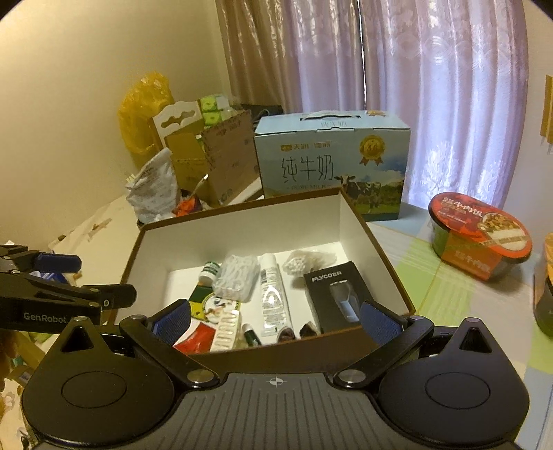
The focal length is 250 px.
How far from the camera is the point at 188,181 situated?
1178mm

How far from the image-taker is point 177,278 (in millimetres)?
453

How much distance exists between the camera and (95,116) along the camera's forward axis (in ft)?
3.599

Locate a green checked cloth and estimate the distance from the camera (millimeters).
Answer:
(445, 288), 353 millimeters

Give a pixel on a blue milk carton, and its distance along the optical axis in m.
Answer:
[331,162], 0.427 m

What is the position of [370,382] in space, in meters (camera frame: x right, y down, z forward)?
(0.024, 0.035, 0.053)

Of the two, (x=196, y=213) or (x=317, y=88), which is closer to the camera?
(x=196, y=213)

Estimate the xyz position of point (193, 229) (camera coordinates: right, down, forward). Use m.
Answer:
(-0.136, -0.015, 0.417)

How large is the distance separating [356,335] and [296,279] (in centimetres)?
20.5

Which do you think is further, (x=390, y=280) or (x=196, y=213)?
(x=196, y=213)

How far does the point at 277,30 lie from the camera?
3.792ft

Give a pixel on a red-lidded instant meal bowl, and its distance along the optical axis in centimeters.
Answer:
(480, 234), 30.6 centimeters

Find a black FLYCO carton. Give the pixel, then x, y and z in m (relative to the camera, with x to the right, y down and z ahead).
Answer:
(333, 294), at (0.080, 0.075, 0.334)

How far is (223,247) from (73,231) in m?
1.356

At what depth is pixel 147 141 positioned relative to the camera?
1266mm

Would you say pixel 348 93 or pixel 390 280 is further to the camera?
pixel 348 93

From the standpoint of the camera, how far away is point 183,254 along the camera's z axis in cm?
44.8

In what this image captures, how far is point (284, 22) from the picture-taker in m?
1.094

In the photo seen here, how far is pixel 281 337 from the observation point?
308mm

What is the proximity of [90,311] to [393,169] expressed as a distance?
479 millimetres

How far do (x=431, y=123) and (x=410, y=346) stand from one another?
1.370 meters
